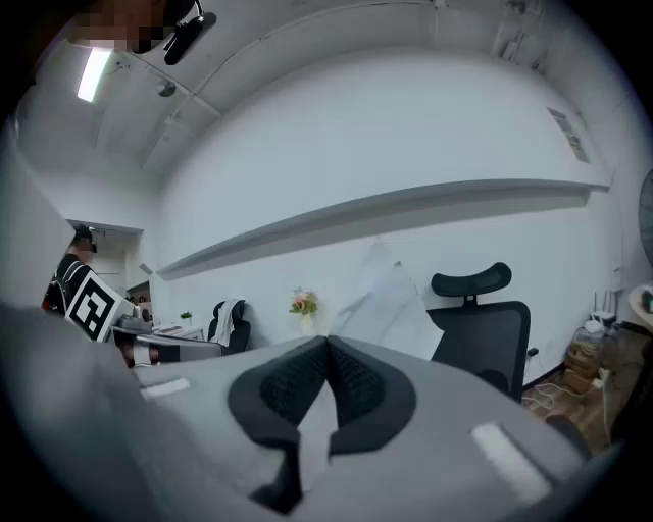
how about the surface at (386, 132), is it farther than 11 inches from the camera Yep
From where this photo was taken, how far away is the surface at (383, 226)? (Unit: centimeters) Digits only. 83.9
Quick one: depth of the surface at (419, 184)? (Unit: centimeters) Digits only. 63.2
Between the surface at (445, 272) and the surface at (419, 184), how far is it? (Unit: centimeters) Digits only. 49.0
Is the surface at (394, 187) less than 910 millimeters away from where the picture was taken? Yep
